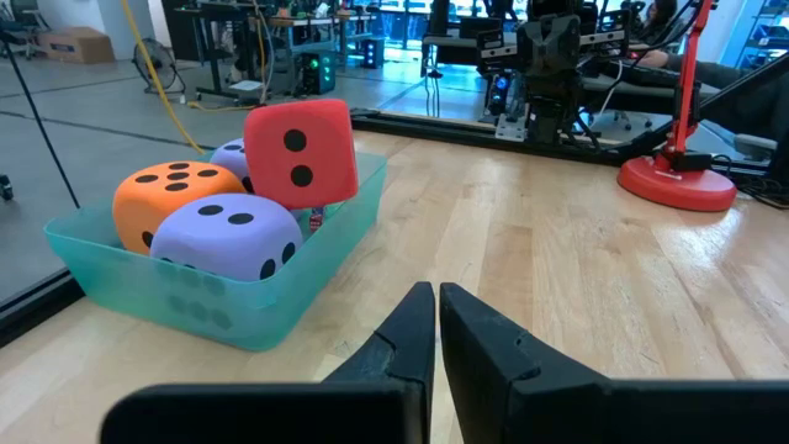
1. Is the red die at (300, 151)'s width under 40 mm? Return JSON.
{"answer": false}
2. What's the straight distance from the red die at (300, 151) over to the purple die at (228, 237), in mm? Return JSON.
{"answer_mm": 85}
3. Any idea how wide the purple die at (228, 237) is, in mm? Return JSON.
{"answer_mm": 86}
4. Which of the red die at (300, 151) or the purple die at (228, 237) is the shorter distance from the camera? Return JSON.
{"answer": "purple die"}
